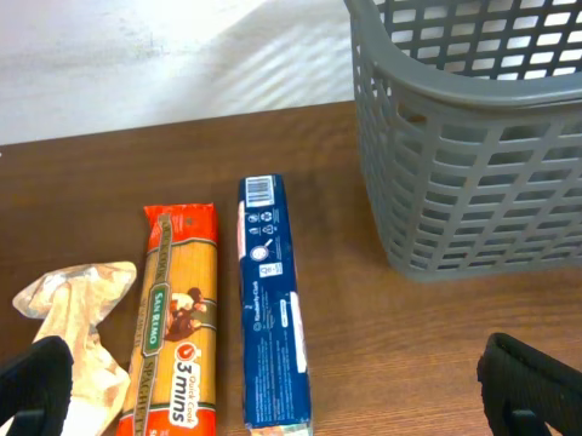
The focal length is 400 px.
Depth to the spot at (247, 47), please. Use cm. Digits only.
56.8

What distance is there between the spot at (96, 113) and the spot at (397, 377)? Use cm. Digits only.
57.4

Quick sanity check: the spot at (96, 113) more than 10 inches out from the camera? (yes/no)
yes

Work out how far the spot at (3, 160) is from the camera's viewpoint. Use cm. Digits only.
62.3

